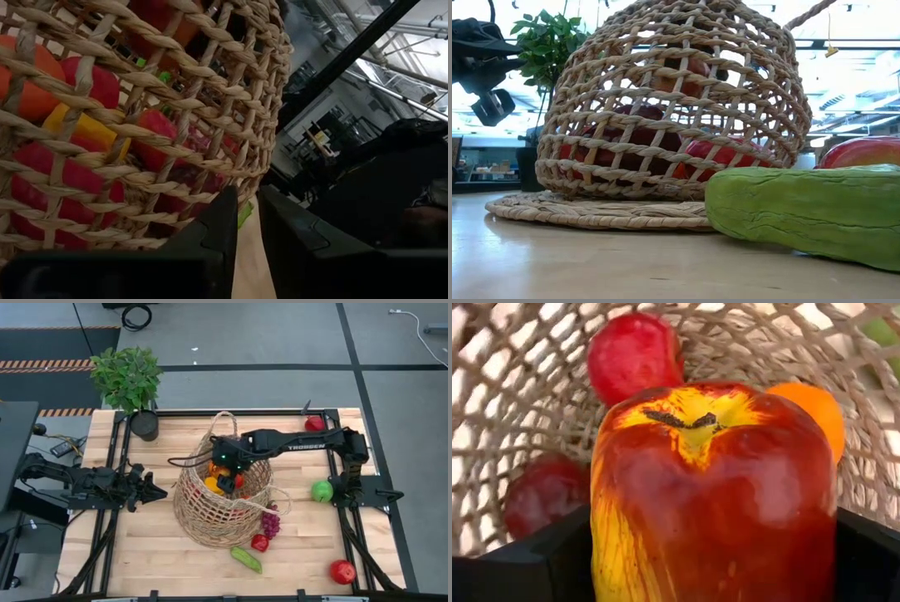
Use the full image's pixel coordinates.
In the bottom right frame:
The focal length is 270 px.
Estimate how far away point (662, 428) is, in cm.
7.3
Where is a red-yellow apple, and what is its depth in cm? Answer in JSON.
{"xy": [711, 498], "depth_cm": 6.1}
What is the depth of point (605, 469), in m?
0.069
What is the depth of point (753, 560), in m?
0.062
